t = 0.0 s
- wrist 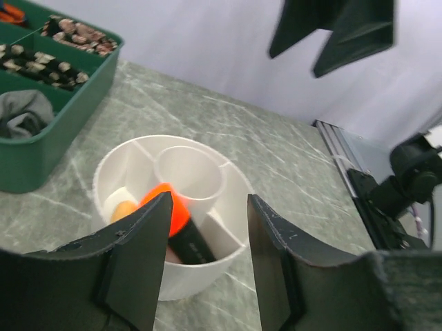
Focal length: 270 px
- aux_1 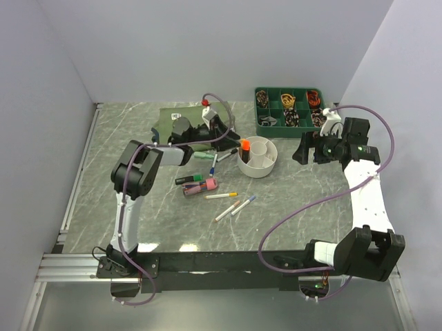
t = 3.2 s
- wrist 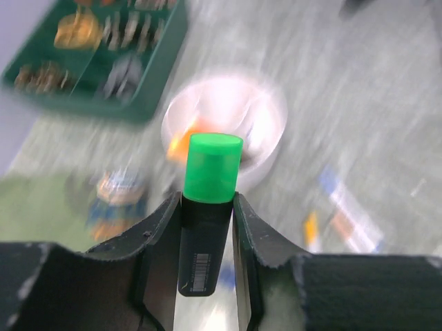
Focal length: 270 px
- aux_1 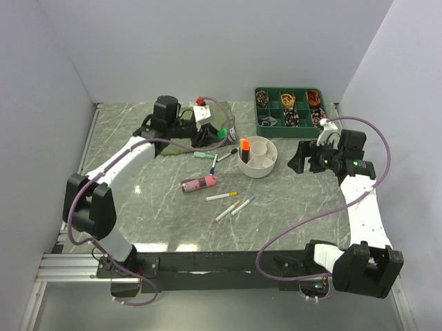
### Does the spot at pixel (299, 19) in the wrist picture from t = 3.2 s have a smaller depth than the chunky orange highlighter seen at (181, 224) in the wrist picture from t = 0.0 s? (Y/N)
N

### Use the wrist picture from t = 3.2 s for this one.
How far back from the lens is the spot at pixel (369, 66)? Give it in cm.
about 47.9 centimetres

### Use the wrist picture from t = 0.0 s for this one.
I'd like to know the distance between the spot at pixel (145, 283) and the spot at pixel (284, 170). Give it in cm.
about 42.5 centimetres

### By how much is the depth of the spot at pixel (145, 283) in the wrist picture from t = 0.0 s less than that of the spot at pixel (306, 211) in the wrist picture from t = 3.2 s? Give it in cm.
27.7 centimetres

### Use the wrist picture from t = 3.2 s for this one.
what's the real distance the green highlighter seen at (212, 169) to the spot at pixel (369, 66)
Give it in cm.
about 48.2 centimetres

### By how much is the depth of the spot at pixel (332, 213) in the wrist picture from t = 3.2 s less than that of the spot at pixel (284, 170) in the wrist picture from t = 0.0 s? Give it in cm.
12.5 centimetres

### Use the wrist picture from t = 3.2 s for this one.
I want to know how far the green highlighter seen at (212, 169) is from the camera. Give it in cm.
about 12.5 centimetres

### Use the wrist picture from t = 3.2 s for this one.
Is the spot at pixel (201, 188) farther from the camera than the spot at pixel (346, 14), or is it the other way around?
the spot at pixel (346, 14)

